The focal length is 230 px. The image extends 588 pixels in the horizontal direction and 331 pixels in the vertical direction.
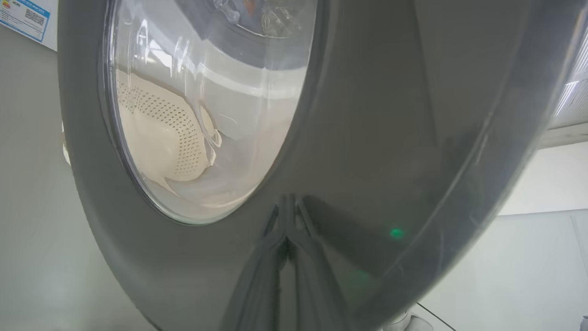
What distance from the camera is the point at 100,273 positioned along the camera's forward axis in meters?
0.435

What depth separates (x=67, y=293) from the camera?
0.387 m

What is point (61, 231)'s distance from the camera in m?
0.406

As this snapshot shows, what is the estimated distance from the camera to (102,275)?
0.436m

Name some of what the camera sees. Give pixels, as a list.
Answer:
- washing machine door [390,115]
